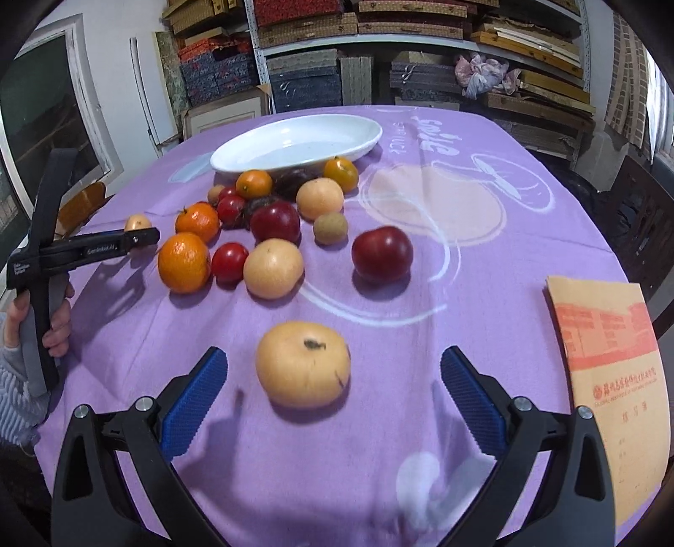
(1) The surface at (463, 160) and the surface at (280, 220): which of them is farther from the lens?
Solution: The surface at (463, 160)
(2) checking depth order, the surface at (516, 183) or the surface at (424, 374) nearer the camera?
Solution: The surface at (424, 374)
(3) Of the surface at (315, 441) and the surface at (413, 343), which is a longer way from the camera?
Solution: The surface at (413, 343)
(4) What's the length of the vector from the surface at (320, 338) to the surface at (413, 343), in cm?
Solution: Approx. 6.0 centimetres
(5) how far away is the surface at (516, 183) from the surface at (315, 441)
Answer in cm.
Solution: Approx. 36.7 centimetres
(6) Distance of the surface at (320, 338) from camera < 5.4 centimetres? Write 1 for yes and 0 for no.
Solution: 0
